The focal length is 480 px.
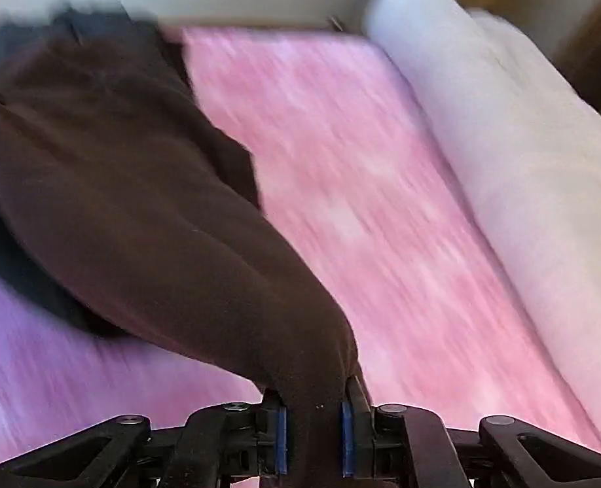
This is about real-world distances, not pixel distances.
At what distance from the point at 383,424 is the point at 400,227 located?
20.38 inches

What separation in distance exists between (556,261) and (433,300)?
17.2 centimetres

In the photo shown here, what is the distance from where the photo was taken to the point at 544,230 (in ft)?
1.858

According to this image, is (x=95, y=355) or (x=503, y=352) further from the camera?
(x=503, y=352)

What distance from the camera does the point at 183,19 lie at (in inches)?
55.89

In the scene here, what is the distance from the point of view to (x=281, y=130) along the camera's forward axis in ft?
2.029

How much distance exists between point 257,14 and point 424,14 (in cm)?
91.0

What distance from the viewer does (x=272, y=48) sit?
27.70 inches

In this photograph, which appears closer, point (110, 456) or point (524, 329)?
point (110, 456)

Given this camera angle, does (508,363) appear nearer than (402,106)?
Yes

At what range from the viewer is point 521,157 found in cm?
60.8

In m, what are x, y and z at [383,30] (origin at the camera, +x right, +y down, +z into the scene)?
(0.149, -0.390, 0.817)

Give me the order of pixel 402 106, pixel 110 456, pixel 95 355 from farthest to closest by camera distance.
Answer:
pixel 402 106, pixel 95 355, pixel 110 456

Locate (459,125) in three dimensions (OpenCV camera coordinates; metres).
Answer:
(0.229, -0.174, 0.666)

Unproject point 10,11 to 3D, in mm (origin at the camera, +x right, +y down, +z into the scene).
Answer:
(-843, -694, 1121)

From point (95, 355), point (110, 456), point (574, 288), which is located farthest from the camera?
point (574, 288)

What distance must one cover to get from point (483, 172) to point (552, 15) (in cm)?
224.0

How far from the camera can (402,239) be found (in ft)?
1.933

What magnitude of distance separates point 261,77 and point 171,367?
0.429m

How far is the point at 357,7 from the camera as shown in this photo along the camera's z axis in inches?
64.18

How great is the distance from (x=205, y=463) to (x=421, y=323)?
48.5 cm

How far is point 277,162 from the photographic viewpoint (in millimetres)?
586

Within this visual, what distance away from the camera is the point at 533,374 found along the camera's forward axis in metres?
0.543
